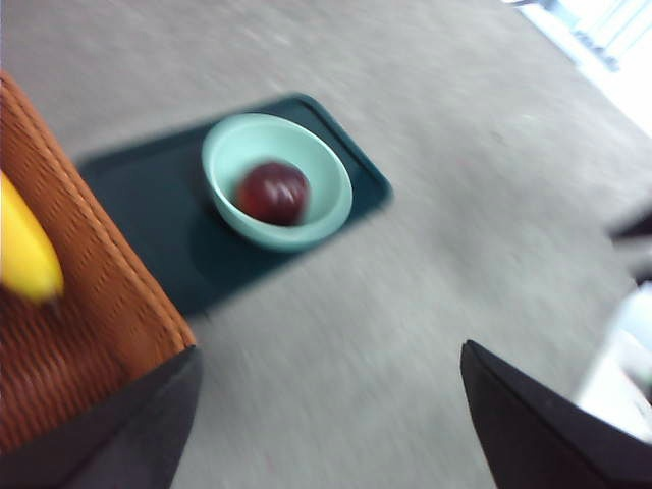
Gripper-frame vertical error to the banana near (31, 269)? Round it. down by 4 cm
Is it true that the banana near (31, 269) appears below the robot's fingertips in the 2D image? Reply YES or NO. NO
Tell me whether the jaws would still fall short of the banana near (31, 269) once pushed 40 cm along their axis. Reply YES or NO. NO
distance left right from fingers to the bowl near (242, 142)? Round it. left by 8 cm
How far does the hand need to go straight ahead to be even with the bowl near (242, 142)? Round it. 32 cm
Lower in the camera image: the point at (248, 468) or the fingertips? the point at (248, 468)
